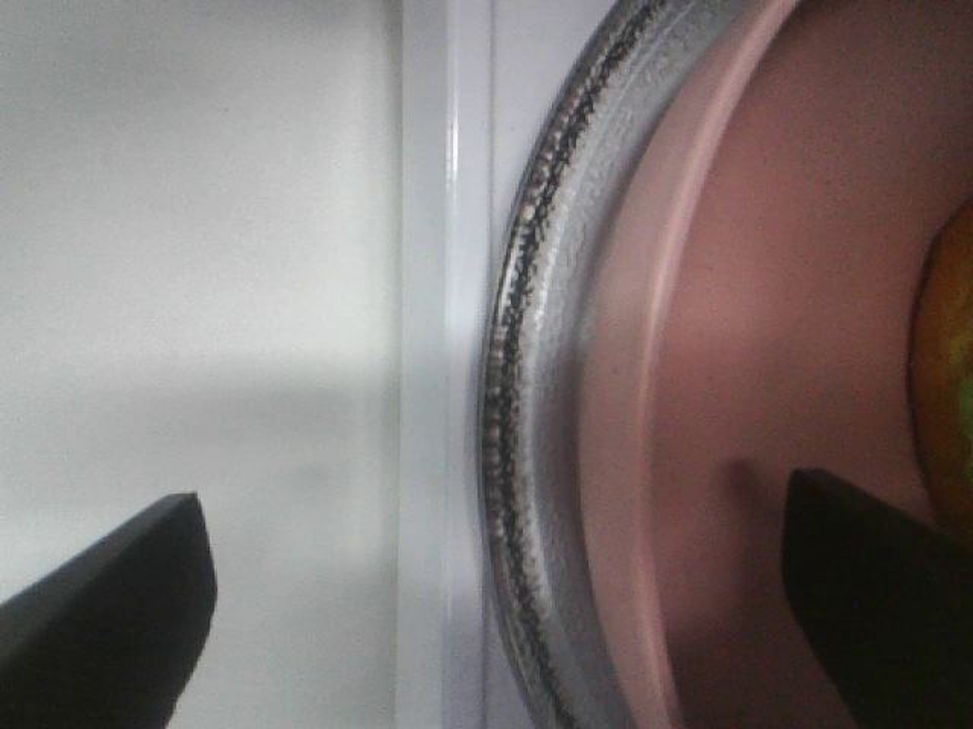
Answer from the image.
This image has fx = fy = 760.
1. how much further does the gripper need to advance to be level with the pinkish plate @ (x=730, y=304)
0.034 m
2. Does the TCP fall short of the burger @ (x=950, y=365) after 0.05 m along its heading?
No
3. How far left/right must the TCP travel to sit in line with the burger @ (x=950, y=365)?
0.088 m to the right
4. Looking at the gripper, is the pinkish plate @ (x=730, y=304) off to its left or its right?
Right
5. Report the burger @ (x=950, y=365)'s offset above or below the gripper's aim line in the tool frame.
0.016 m up
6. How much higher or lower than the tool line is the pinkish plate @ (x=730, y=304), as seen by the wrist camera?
0.027 m up
